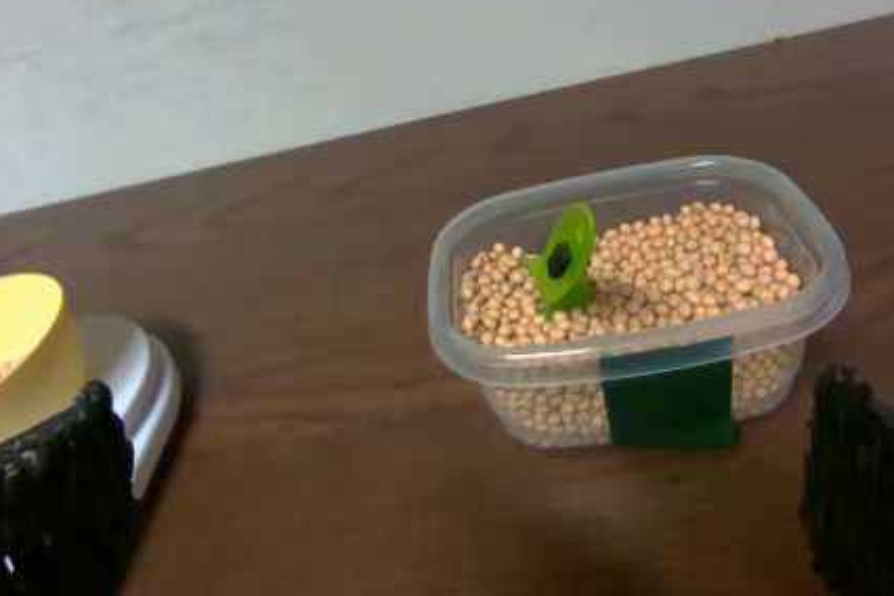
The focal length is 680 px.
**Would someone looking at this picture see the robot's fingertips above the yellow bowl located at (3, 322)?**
no

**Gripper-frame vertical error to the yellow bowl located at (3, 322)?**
down by 129 millimetres

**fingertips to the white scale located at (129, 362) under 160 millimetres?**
no

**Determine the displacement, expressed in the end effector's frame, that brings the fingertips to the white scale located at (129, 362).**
left by 171 millimetres, then down by 145 millimetres, then forward by 215 millimetres

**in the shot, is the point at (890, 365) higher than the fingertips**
yes

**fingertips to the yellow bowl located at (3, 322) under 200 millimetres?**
no

